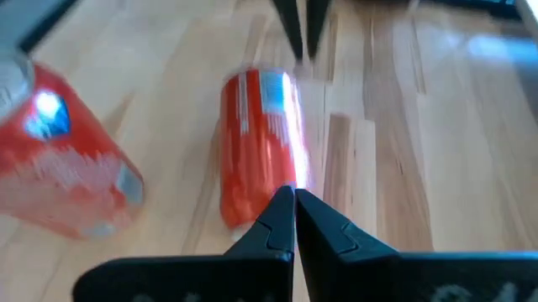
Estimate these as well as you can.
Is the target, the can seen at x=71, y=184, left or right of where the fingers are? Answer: Left
